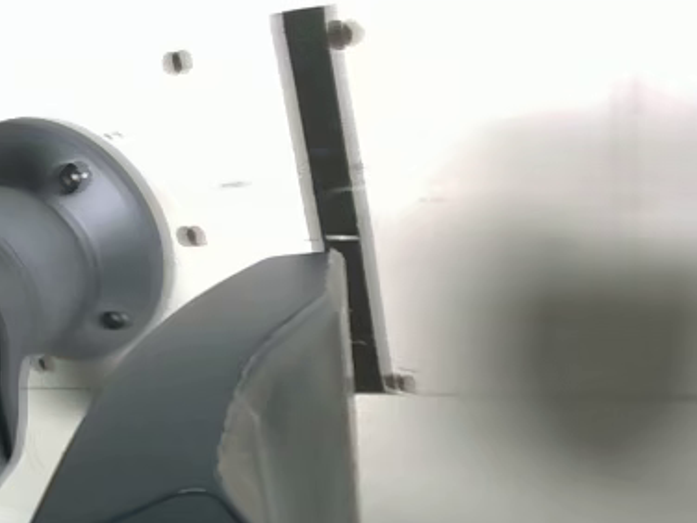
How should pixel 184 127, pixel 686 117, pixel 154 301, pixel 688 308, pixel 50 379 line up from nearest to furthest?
pixel 686 117, pixel 688 308, pixel 184 127, pixel 154 301, pixel 50 379

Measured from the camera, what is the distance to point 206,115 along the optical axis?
10.80 inches

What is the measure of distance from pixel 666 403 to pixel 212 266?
185 mm

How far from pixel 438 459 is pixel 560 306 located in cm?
8.7

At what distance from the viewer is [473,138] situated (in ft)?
0.833

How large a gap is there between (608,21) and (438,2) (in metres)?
0.053

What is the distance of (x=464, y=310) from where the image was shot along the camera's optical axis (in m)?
0.278

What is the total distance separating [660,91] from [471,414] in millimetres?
139

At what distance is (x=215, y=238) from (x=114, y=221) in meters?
0.040

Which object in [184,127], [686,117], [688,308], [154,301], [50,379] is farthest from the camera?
[50,379]

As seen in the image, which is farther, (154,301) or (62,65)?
(154,301)

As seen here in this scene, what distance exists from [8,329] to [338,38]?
0.148m

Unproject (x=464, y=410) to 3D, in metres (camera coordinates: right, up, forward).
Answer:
(0.047, -0.061, 0.294)

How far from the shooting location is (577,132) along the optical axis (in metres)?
0.245

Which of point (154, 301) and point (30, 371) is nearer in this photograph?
point (154, 301)

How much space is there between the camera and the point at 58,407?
34.7 centimetres

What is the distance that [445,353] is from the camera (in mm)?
286

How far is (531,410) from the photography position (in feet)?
0.940

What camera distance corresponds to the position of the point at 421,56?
249 millimetres

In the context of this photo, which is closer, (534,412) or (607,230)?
(607,230)

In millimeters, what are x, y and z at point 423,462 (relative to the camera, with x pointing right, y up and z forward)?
(33, -87, 308)

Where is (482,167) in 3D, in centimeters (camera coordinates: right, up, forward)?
(4.7, 3.2, 25.7)

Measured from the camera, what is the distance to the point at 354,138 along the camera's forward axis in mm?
264
